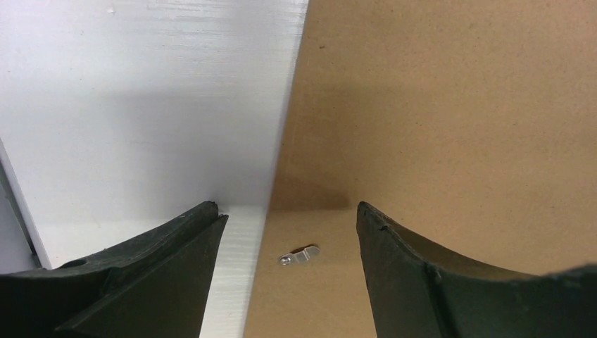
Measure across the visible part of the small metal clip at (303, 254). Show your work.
True size ≈ 2.3 cm
Edge pixels: (280, 262), (319, 249)
Apparent size = √((319 − 280)² + (262 − 249)²) = 41 px
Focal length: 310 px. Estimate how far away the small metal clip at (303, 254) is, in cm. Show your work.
Distance = focal length × true size ÷ apparent size = 310 × 2.3 ÷ 41 = 17.4 cm
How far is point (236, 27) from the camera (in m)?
0.12
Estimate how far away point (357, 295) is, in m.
0.19
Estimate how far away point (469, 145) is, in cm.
14.8
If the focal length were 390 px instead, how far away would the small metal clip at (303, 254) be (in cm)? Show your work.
Distance = focal length × true size ÷ apparent size = 390 × 2.3 ÷ 41 = 21.9 cm
